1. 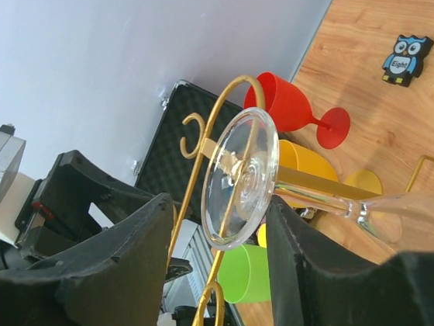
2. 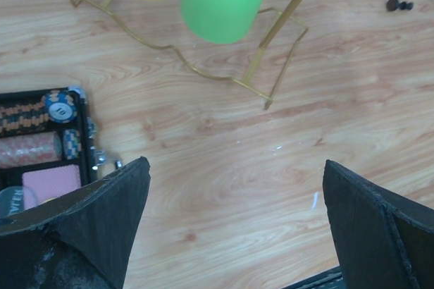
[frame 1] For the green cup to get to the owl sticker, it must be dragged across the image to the right.
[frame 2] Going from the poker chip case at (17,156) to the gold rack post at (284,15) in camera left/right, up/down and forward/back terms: 0.332 m right, 0.178 m up and 0.014 m forward.
